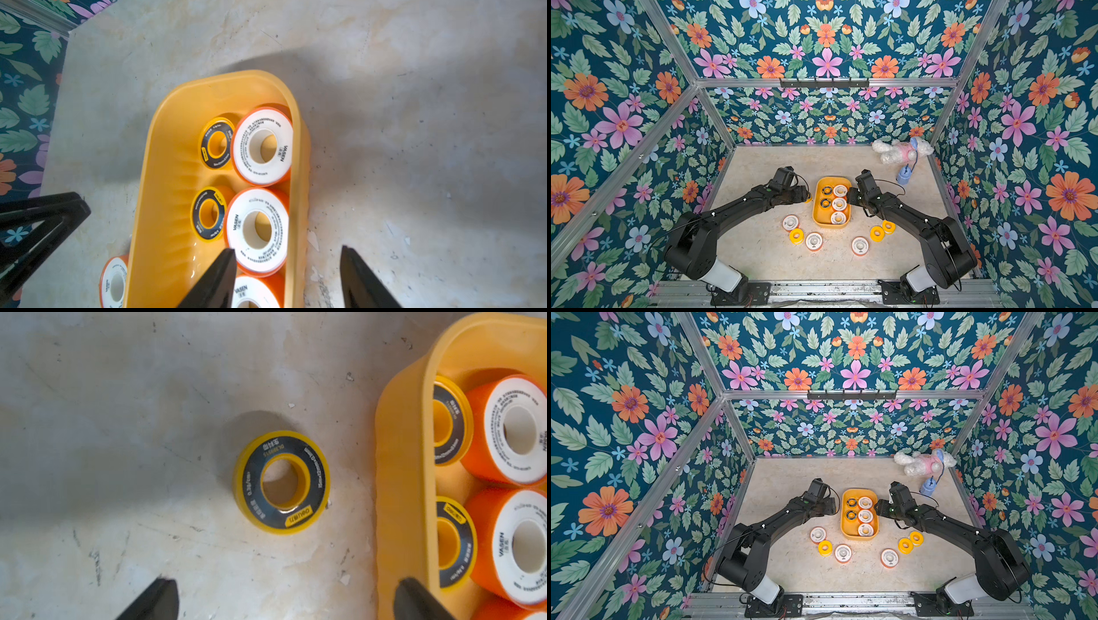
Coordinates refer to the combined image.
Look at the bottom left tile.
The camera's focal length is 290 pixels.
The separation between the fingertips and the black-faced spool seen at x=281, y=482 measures 8.7 cm.
